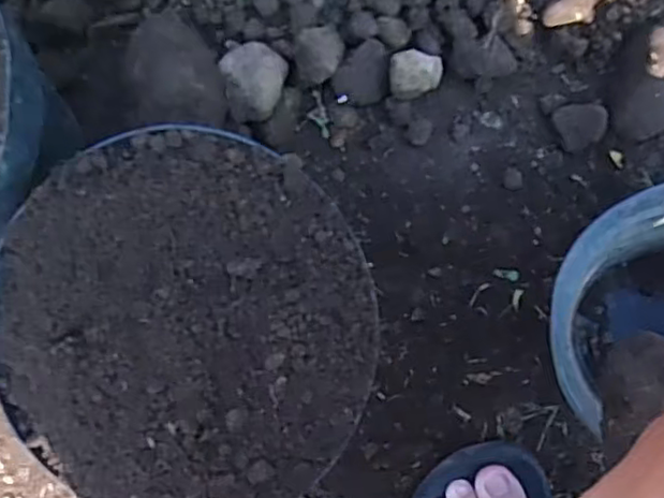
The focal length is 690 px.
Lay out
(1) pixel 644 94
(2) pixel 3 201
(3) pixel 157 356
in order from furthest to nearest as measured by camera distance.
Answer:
(1) pixel 644 94, (2) pixel 3 201, (3) pixel 157 356

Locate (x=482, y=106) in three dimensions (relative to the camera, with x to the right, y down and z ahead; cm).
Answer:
(11.5, -10.9, 53.7)

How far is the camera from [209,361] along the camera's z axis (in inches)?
13.62

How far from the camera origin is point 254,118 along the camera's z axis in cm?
51.5

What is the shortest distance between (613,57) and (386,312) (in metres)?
0.252

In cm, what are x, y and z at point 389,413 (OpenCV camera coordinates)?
(4.4, 12.7, 53.5)

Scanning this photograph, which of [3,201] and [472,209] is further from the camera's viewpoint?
[472,209]

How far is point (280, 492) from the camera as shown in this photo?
0.366m

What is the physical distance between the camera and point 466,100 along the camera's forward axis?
0.537 m

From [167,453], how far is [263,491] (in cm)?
5.4

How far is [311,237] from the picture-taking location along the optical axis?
364 millimetres

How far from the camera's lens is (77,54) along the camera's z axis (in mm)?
550

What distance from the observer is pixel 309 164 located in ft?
1.788

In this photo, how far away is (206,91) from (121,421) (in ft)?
0.799

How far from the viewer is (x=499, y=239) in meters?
0.531

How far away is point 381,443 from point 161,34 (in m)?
0.339

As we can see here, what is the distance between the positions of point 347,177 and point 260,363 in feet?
0.736

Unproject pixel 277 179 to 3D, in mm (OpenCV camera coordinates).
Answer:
(-29, -37, 371)

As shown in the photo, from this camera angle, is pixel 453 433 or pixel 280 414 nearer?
pixel 280 414

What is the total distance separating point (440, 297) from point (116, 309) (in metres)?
0.261

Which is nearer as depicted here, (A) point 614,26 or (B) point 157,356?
(B) point 157,356

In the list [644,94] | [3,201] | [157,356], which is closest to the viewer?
[157,356]

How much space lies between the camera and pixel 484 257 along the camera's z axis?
0.531 m
